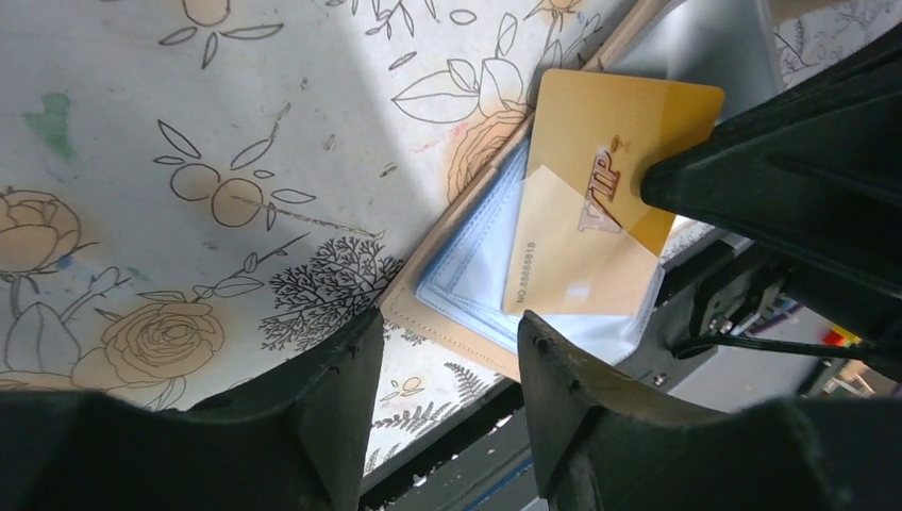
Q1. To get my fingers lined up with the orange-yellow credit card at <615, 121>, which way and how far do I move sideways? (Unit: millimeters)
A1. 51mm right, more or less.

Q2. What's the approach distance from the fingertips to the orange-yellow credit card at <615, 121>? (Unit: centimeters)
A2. Close to 3.9cm.

